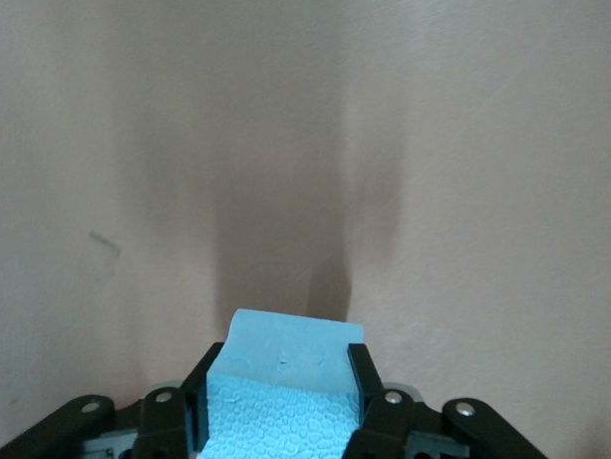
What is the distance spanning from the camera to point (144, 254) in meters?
0.211

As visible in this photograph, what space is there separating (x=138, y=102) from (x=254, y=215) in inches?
3.26

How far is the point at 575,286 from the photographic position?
0.191 metres

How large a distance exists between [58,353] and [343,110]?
0.212 meters

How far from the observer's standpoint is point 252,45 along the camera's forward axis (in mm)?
189

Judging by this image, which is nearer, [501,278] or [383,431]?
[383,431]

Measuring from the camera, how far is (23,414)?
234 millimetres

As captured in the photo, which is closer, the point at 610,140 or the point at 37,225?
the point at 610,140

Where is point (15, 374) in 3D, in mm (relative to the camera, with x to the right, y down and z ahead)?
(-172, 86, 231)

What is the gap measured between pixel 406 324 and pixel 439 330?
0.018m

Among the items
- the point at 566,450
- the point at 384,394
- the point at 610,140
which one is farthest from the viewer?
the point at 566,450

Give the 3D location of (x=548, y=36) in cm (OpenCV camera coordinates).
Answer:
(11.2, -8.9, 17.5)

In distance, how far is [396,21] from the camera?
0.180 m

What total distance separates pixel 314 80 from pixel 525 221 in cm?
12.5

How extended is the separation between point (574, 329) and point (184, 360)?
20.9 cm

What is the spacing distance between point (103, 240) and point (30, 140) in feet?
0.214

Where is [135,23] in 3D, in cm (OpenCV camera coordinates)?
(-8.5, -10.3, 19.3)

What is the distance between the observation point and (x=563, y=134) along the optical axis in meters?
0.181

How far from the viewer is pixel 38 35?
19.9 centimetres

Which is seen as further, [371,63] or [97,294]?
[97,294]

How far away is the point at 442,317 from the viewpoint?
0.201 meters

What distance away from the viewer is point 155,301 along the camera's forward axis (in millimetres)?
215

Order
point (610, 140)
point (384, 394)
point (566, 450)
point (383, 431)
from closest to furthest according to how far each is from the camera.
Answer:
point (383, 431) < point (384, 394) < point (610, 140) < point (566, 450)
